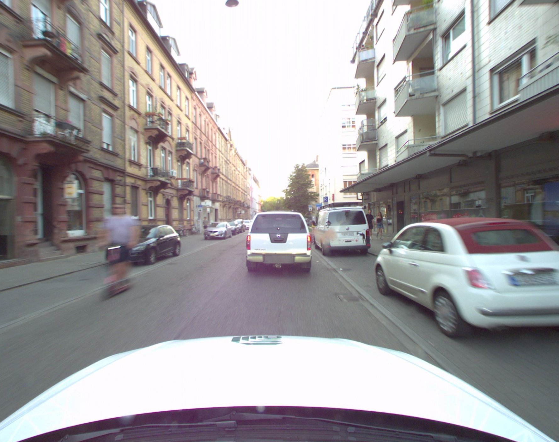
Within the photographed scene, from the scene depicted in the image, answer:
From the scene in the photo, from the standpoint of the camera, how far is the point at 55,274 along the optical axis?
8333 millimetres

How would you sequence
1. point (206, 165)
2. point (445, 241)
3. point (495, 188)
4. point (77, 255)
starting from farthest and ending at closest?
1. point (206, 165)
2. point (77, 255)
3. point (495, 188)
4. point (445, 241)

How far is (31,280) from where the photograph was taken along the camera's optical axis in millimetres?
7395

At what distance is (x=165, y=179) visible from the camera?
2138 cm

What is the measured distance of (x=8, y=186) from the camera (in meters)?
10.4

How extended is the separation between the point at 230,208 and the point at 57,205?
4395 cm

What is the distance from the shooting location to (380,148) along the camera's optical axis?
20902 millimetres

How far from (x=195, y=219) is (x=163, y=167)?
931 cm

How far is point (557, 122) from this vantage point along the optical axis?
7.89m

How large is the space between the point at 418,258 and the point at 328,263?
592 centimetres

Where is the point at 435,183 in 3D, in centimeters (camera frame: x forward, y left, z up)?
(1469, -700, 167)

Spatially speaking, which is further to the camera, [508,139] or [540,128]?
[508,139]

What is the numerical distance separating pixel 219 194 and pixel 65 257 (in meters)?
31.2

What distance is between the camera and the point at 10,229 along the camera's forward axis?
10.2 m

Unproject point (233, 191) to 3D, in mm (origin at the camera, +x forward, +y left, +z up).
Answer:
(61359, 9650, 5847)

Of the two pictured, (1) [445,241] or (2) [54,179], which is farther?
(2) [54,179]

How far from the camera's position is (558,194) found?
8.52 meters

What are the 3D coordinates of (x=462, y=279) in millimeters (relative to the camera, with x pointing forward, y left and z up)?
(4010, -2222, -713)

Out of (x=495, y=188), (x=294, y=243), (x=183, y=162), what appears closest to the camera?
(x=294, y=243)

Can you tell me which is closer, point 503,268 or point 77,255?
point 503,268

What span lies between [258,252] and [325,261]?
4.08 m

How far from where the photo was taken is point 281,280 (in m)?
7.67

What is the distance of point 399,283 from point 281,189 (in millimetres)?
58973
